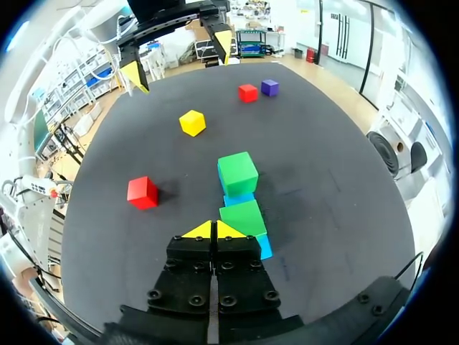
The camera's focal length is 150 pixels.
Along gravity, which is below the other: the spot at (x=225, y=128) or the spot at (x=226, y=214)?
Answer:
The spot at (x=225, y=128) is lower.
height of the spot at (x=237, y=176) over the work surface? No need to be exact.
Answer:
Its height is 0.06 metres.
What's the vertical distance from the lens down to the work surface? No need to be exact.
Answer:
The camera is at 0.17 metres.
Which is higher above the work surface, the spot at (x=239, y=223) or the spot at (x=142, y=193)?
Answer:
The spot at (x=239, y=223) is higher.
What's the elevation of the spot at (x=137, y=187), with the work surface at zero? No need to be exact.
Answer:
Its height is 0.03 metres.
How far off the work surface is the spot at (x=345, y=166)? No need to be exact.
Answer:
Its height is 0.00 metres.
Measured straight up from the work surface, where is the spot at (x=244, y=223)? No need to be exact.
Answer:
It's 0.06 metres up.
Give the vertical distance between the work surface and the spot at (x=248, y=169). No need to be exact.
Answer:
Its height is 0.06 metres.
